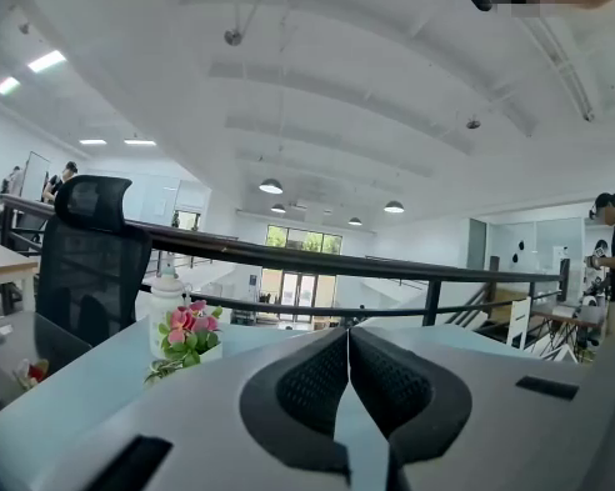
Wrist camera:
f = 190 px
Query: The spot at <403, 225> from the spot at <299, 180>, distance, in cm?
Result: About 366.0 centimeters apart.
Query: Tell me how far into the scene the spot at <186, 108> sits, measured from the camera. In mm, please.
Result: Close to 2406 millimeters.
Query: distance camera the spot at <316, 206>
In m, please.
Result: The camera is 6.184 meters from the spot at <316, 206>.
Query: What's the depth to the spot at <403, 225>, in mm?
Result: Approximately 5600 millimeters.
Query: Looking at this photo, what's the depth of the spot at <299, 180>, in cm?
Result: The depth is 579.8 centimeters.
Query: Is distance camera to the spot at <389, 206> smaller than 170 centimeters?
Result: no
